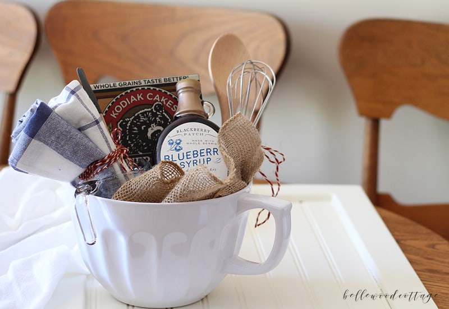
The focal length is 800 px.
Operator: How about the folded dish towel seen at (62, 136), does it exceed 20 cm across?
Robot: no
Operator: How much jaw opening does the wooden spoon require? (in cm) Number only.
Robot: 5.8
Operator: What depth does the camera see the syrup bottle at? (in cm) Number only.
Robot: 101.7
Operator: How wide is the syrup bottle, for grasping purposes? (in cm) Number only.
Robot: 7.8
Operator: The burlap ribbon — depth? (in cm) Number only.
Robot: 91.4
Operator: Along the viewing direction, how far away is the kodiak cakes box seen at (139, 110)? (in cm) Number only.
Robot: 107.7
